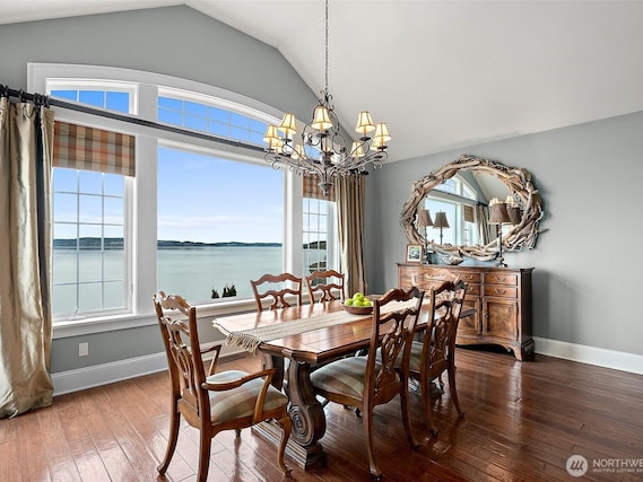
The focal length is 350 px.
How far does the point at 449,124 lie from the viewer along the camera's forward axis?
188 inches

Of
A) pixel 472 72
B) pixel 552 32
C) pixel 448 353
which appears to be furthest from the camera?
pixel 472 72

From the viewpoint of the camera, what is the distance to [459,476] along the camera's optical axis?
1995 mm

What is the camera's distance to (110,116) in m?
3.30

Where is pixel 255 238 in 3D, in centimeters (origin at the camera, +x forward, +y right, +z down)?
(471, -88, -3)

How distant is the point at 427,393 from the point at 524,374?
179 cm

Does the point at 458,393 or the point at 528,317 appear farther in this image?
the point at 528,317

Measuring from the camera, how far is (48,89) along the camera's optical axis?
3086mm

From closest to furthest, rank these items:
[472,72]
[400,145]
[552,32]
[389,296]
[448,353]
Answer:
[389,296], [448,353], [552,32], [472,72], [400,145]

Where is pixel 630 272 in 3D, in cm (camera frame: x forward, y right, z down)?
(381, 320, 33)

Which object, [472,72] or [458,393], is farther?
[472,72]

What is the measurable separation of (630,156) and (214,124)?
14.9 ft

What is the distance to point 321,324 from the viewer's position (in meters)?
2.50

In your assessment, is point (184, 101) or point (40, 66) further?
point (184, 101)

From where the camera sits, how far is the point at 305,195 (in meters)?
5.08

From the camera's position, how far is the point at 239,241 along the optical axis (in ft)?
15.0

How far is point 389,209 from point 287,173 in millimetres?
1874

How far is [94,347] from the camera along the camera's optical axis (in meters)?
3.19

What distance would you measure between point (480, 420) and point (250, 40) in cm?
478

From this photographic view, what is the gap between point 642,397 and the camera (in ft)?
10.2

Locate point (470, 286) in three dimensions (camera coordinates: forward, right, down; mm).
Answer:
(4381, 1807, 549)

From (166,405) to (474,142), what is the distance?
15.4ft

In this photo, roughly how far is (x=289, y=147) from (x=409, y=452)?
225cm
